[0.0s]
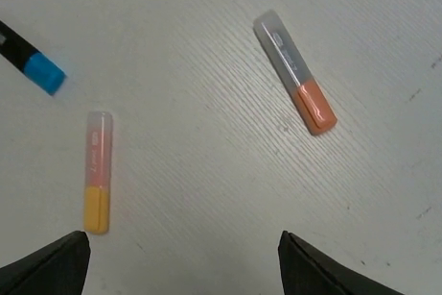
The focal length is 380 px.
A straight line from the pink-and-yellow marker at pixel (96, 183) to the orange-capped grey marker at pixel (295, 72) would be 21.0 cm long.
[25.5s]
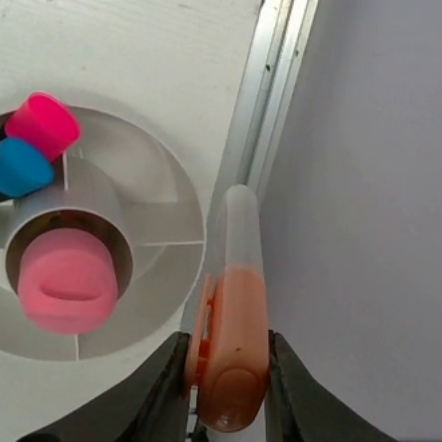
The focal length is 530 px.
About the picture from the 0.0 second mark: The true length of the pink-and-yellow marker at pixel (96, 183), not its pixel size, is 11.7 cm.
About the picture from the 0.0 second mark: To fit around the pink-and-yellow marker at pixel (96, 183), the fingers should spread 2.4 cm.
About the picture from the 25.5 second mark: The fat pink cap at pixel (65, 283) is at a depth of 22.1 cm.
